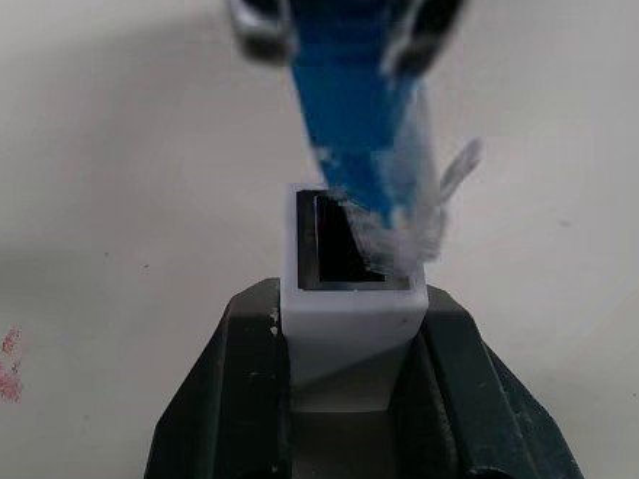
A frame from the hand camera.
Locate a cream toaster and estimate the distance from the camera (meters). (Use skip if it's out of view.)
skip
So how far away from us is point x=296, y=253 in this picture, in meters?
0.08 metres
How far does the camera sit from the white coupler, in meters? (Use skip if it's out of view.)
0.07 metres
